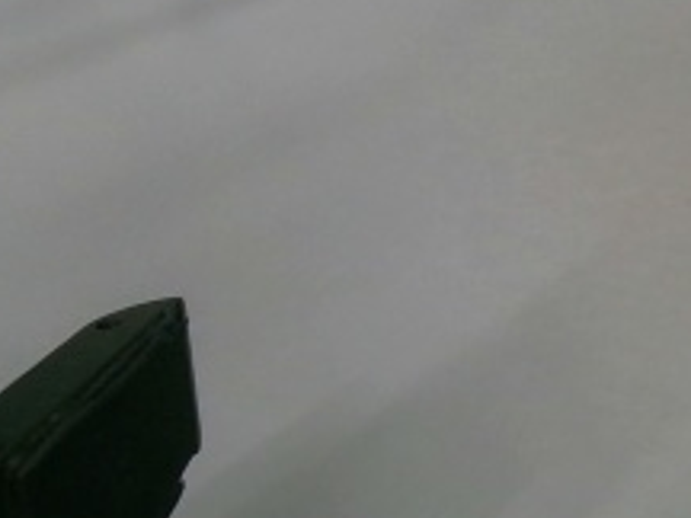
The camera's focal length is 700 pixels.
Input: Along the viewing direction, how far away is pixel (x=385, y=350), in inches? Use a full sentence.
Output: In camera coordinates, pixel (x=385, y=350) has a depth of 5.7 in.
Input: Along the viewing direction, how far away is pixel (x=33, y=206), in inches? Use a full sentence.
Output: In camera coordinates, pixel (x=33, y=206) has a depth of 6.3 in.
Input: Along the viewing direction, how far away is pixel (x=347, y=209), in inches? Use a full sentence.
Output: In camera coordinates, pixel (x=347, y=209) has a depth of 6.5 in.
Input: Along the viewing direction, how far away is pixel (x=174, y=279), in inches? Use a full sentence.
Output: In camera coordinates, pixel (x=174, y=279) has a depth of 6.0 in.
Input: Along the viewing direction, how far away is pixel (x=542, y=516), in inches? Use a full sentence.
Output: In camera coordinates, pixel (x=542, y=516) has a depth of 4.9 in.
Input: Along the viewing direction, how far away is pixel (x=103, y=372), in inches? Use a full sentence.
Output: In camera coordinates, pixel (x=103, y=372) has a depth of 3.0 in.
